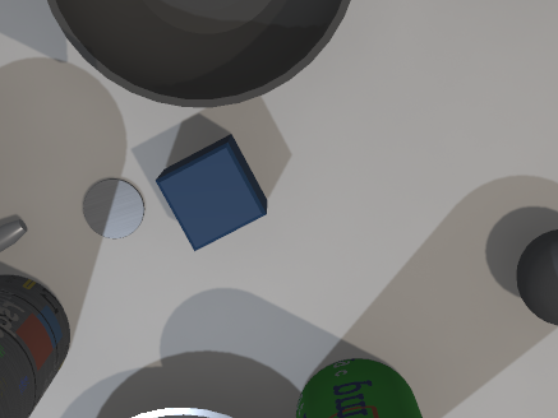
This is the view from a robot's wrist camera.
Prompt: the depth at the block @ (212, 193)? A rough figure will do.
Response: about 35 cm

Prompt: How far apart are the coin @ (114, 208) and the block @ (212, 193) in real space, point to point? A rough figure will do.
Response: about 5 cm

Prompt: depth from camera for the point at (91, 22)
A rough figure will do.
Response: about 35 cm

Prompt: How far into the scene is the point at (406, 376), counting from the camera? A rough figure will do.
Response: about 40 cm

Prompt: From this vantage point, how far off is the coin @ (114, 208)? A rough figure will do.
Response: about 38 cm

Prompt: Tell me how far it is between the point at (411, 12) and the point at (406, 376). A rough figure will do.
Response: about 16 cm

